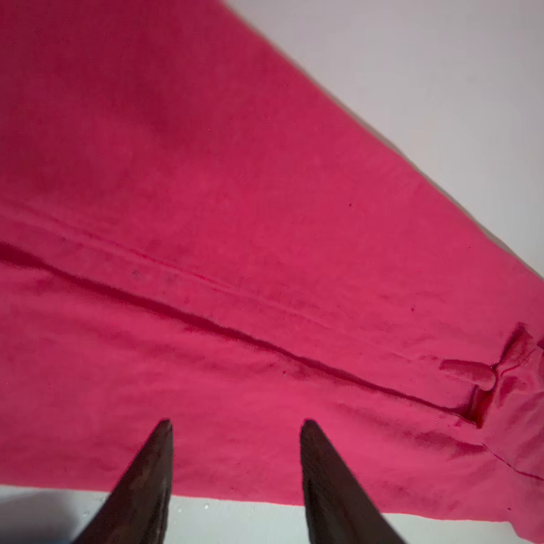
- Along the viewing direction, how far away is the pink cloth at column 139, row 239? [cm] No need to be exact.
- I'd say 16 cm.
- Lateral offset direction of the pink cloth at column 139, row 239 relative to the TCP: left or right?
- Left, I think.
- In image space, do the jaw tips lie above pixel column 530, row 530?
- Yes.
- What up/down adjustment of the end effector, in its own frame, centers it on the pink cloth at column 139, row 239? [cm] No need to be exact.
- The pink cloth at column 139, row 239 is 3 cm up.
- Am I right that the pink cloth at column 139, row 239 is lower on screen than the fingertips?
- No.
